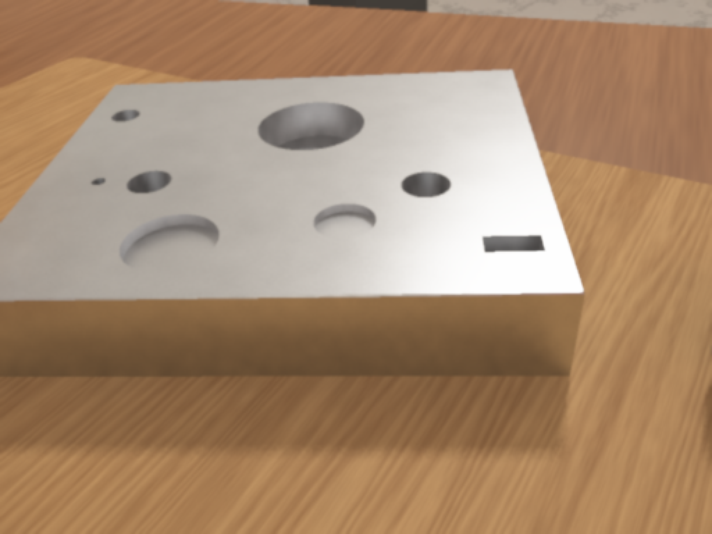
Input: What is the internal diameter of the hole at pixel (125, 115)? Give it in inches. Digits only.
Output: 0.5
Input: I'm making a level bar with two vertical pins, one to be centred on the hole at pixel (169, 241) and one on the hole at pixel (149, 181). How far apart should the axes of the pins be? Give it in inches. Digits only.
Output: 1.7
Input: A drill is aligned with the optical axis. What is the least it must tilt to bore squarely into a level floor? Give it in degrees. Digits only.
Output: 52
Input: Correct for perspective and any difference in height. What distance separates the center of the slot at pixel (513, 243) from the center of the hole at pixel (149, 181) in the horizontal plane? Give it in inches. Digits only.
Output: 5.2
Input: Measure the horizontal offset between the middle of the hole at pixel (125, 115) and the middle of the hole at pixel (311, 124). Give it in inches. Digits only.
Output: 3.3
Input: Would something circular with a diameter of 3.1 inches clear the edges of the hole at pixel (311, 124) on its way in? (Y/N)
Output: N
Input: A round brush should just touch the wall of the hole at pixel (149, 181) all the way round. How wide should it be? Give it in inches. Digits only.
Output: 0.6
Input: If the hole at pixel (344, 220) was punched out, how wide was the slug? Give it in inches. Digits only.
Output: 0.8
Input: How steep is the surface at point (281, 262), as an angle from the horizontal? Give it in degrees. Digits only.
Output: 0
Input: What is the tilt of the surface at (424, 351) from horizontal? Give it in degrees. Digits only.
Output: 90
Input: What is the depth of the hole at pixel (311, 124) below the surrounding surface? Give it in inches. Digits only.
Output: 0.6
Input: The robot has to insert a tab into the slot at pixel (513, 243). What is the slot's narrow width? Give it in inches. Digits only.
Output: 0.4
